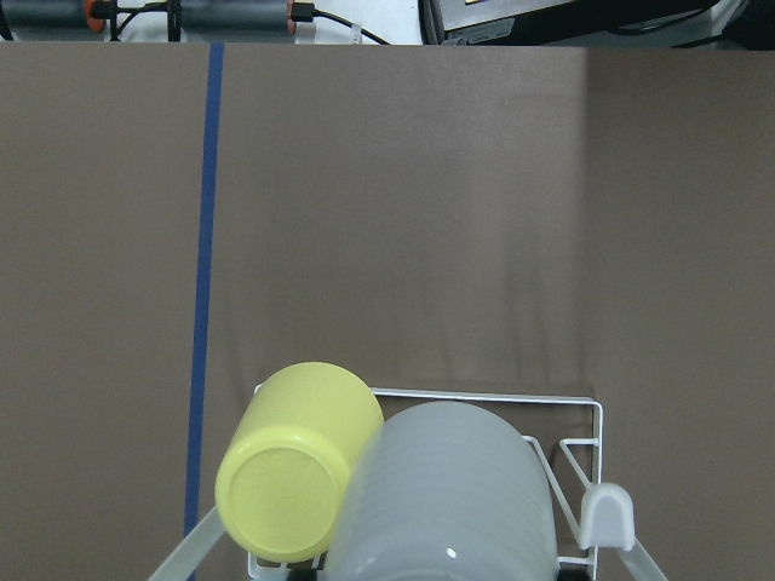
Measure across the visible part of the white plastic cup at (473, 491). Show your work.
Actual size ~ 6.3 cm
Endpoints: (348, 491), (549, 491)
Apparent size = 549 - 348 = 201 px
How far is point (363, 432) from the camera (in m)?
0.25
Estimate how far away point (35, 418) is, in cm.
40.1
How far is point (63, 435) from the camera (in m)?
0.40
